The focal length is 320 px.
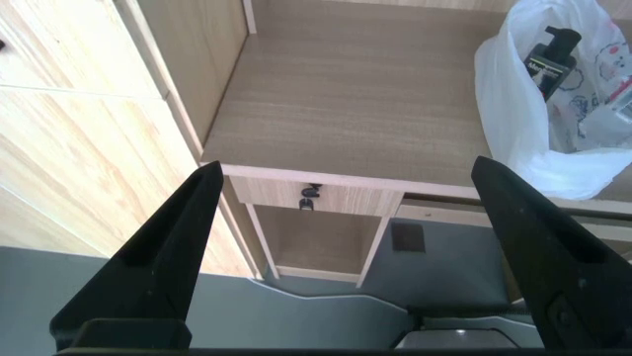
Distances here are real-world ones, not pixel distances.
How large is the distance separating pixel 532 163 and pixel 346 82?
12.35 inches

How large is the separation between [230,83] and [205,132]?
11.7 cm

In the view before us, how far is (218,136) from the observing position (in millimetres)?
499

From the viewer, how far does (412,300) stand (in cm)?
105.6

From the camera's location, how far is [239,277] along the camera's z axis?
3.624 ft

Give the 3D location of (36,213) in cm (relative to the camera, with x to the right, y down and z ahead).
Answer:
(-65.5, 7.0, 77.7)

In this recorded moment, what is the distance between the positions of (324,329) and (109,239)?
0.667 m

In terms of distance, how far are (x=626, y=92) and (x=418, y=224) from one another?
0.806m

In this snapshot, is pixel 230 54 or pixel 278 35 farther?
pixel 278 35

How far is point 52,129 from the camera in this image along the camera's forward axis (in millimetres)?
468

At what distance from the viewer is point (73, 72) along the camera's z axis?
1.214 ft

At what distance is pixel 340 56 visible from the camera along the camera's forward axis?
60.6cm

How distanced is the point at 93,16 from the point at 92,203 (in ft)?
1.591

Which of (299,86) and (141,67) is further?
(299,86)

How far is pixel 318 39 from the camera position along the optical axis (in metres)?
0.636

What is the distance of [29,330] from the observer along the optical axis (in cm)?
101.7

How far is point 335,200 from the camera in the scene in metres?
0.548

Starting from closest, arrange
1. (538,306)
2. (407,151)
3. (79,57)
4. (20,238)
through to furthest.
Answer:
(538,306) → (79,57) → (407,151) → (20,238)

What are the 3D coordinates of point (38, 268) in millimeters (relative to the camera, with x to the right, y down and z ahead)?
(-947, 294, 1132)

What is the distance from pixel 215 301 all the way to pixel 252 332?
160mm

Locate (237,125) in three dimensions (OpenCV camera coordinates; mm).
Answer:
(-116, -91, 512)

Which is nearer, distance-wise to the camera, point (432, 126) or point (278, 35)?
point (432, 126)

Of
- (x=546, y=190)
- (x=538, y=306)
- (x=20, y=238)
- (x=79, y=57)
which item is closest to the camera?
(x=538, y=306)
